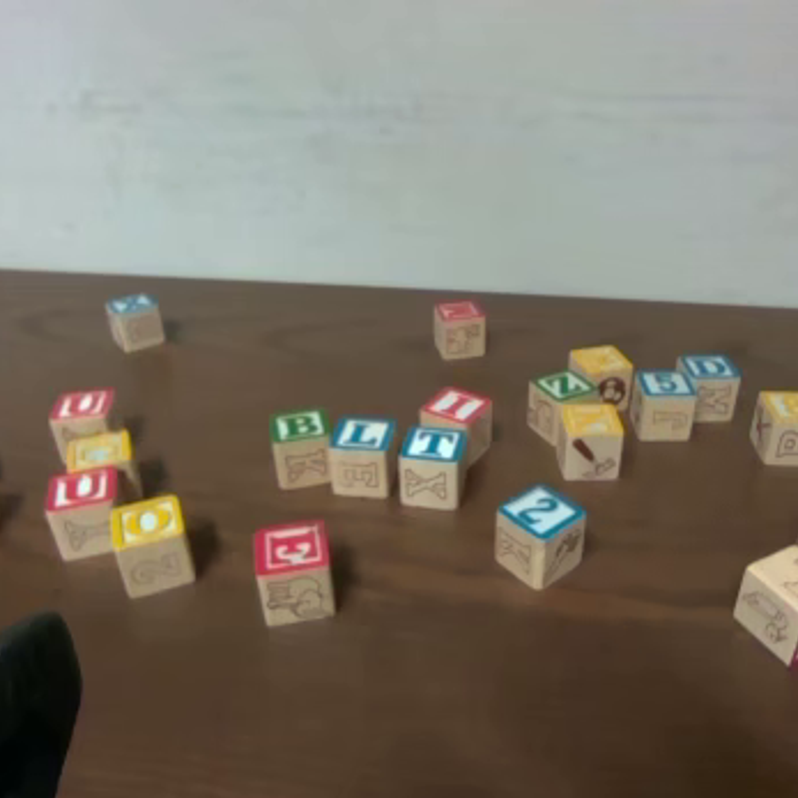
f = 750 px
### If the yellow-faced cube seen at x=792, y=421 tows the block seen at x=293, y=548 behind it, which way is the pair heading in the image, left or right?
right

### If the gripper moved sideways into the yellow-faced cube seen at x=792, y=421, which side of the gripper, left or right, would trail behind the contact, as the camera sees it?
left

